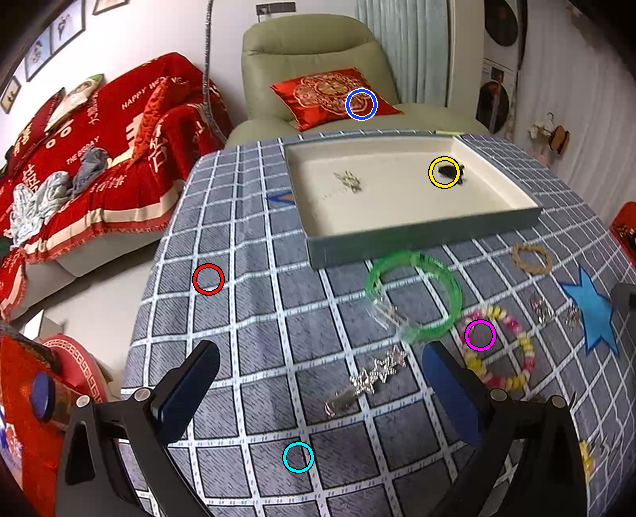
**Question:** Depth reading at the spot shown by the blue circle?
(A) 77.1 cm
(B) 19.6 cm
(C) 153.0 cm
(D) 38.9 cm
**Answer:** A

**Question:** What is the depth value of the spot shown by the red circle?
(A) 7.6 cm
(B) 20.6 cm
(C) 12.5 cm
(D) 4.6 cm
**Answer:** B

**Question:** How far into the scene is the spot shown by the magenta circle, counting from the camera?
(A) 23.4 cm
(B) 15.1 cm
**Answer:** B

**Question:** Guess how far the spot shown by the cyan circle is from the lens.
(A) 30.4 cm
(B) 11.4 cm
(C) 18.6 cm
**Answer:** B

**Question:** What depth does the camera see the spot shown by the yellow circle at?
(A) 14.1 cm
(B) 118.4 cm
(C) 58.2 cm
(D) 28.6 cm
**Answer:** D

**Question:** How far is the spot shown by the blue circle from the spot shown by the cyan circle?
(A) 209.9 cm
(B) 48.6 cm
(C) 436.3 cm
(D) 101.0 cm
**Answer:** D

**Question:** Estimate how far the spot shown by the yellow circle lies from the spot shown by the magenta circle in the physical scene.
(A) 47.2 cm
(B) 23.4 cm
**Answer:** B

